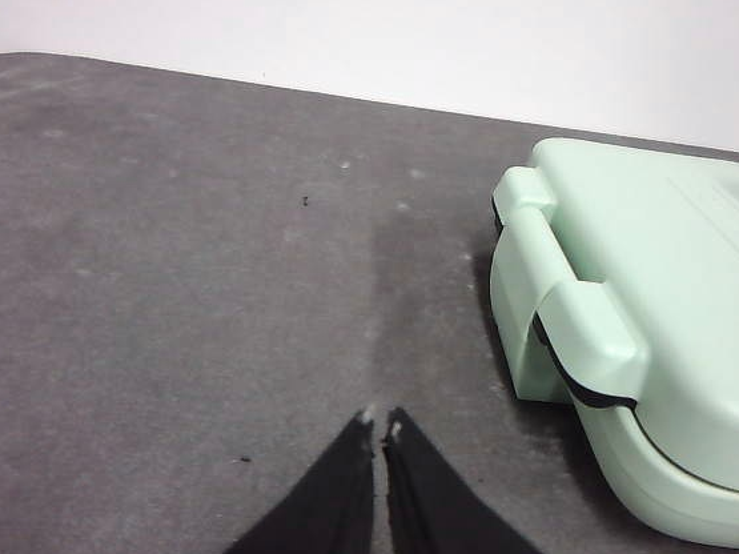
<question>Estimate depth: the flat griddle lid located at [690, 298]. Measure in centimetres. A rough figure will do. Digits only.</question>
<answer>24</answer>
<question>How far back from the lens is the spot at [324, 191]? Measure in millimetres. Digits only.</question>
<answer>477</answer>
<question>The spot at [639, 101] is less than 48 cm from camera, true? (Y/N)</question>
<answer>N.</answer>
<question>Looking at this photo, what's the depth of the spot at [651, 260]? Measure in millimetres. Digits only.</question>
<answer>262</answer>
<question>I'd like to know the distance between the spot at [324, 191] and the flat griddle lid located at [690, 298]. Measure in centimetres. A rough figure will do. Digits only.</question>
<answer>30</answer>
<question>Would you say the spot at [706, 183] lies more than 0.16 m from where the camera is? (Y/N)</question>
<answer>Y.</answer>
